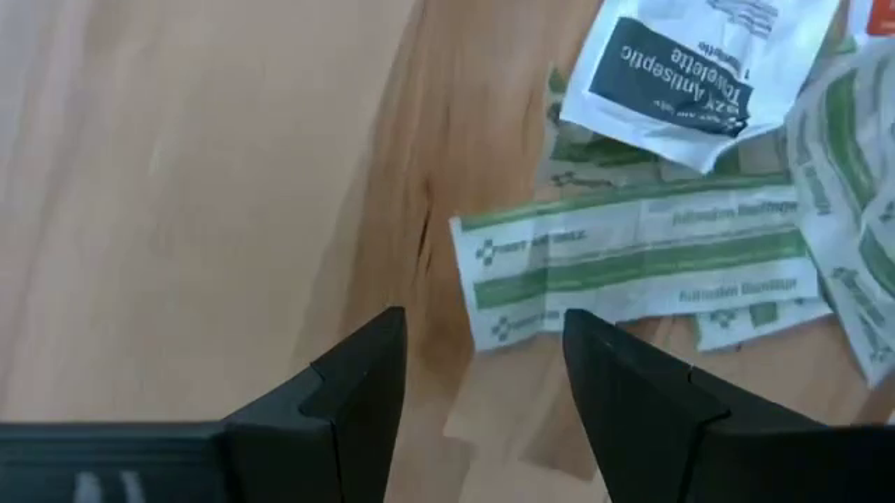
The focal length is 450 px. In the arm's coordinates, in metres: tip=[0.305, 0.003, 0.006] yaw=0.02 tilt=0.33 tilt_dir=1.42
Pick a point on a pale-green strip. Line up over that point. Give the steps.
Pale-green strip: pixel (775, 246)
Where the gripper would land: (489, 330)
Offset right in the image ≈ 0.072 m
Offset up in the image ≈ 0.021 m
Image right, in the arm's axes = (cos(yaw), sin(yaw)) = (cos(0.02), sin(0.02)) = (1.000, 0.020)
Image up, in the arm's axes = (-sin(yaw), cos(yaw)) = (-0.020, 1.000)
Move = offset right * image right + offset up * image up = 0.072 * (1.000, 0.020) + 0.021 * (-0.020, 1.000) = (0.072, 0.022) m
New position = tip + move = (0.305, 0.003) + (0.072, 0.022) = (0.377, 0.025) m
Length of the move = sqrt(0.072^2 + 0.022^2) = 0.075 m
Lined up before moving (within 0.02 m)? 0.075 >= 0.02, so no
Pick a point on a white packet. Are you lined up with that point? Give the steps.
White packet: pixel (694, 64)
Where the gripper would land: (489, 330)
Offset right in the image ≈ 0.047 m
Offset up in the image ≈ 0.063 m
Image right, in the arm's axes = (cos(yaw), sin(yaw)) = (cos(0.02), sin(0.02)) = (1.000, 0.020)
Image up, in the arm's axes = (-sin(yaw), cos(yaw)) = (-0.020, 1.000)
Move = offset right * image right + offset up * image up = 0.047 * (1.000, 0.020) + 0.063 * (-0.020, 1.000) = (0.046, 0.064) m
New position = tip + move = (0.305, 0.003) + (0.046, 0.064) = (0.351, 0.067) m
Length of the move = sqrt(0.046^2 + 0.064^2) = 0.079 m
Lined up (within 0.02 m)? 0.079 >= 0.02, so no
